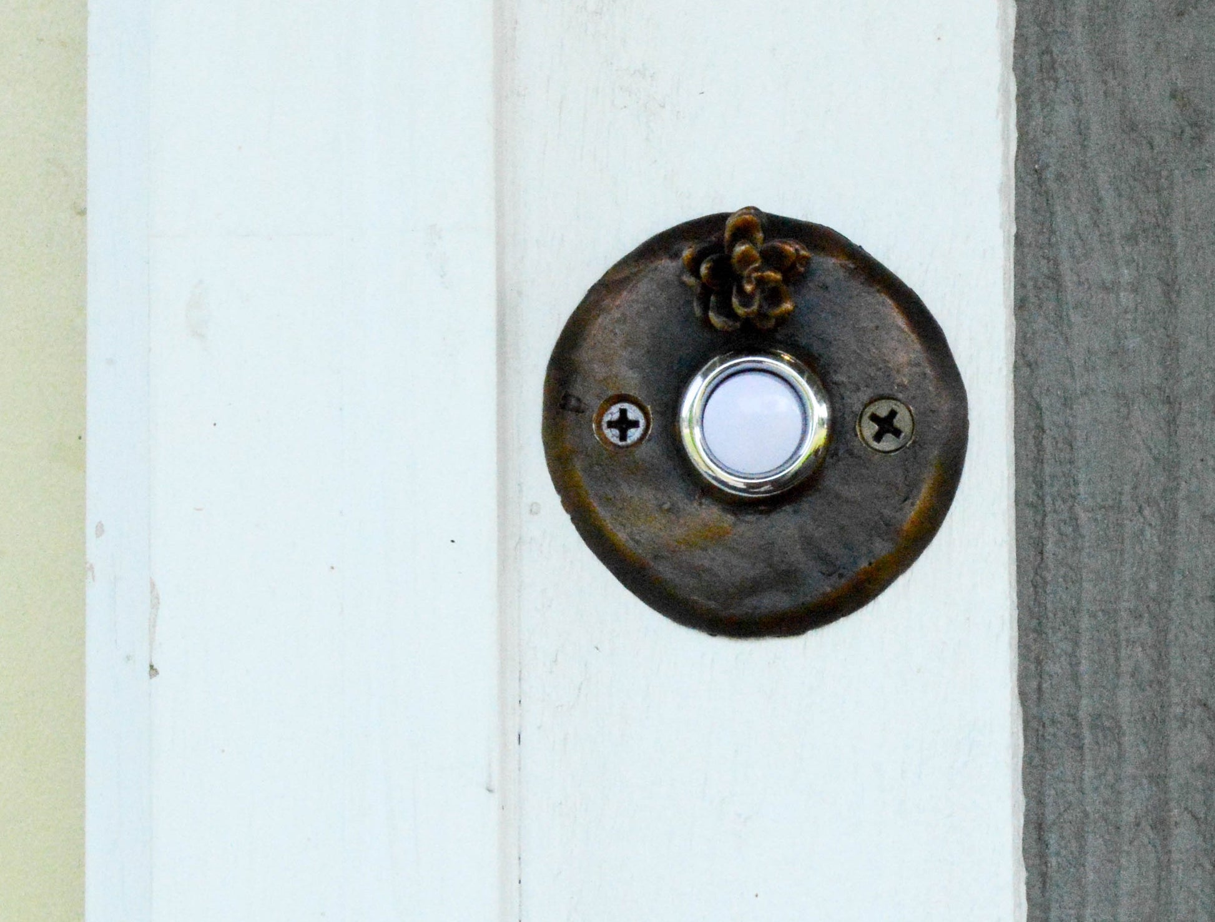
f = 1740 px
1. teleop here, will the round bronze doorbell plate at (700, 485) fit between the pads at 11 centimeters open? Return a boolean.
true
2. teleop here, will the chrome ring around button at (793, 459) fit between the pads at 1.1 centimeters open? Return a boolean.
false
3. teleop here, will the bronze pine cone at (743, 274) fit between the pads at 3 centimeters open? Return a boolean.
true
